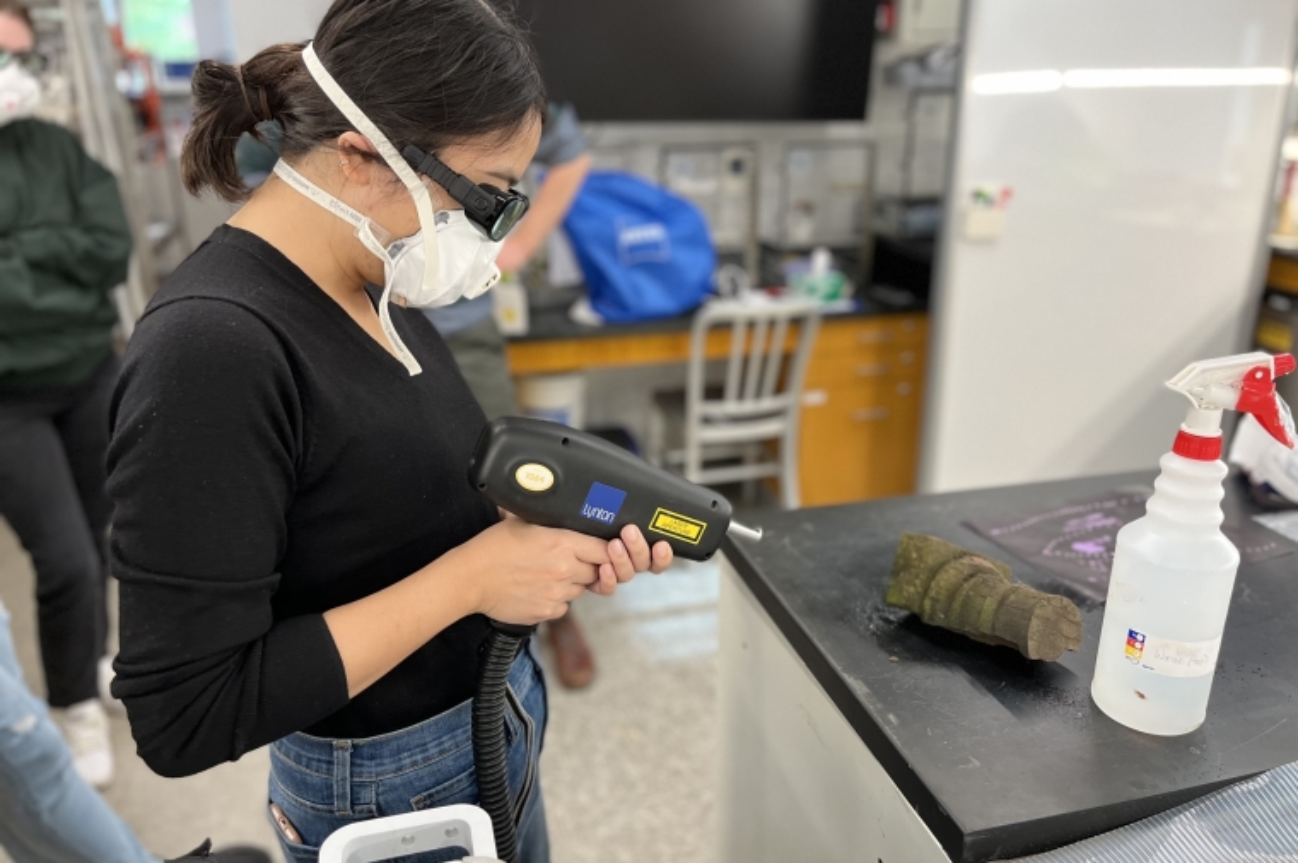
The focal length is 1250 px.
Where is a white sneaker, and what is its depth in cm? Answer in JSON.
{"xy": [89, 742], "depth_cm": 202.6}
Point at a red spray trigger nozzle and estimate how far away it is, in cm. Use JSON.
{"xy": [1269, 399], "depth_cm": 90.0}
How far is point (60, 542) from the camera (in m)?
1.935
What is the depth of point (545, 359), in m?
2.668
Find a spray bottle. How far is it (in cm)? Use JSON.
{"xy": [1181, 556], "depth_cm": 89.6}
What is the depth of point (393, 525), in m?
0.968
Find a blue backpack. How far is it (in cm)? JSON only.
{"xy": [639, 248], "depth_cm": 273.3}
